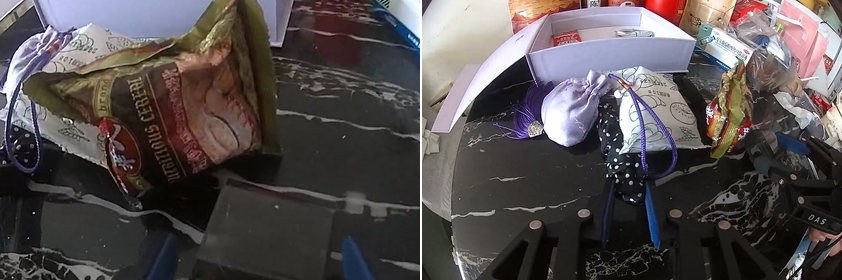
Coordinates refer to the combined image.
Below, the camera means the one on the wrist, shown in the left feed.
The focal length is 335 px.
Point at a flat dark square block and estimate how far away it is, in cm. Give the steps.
Location: (264, 261)
Edges: (202, 240), (326, 268)
Size in pixels = √((326 − 202)² + (268 − 240)²) = 127 px
Real size ≈ 4.2 cm
Distance = focal length × real size / size in pixels = 335 × 4.2 / 127 = 11.1 cm
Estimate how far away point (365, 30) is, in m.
0.261
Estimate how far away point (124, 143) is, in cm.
11.9
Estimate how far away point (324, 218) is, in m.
0.116
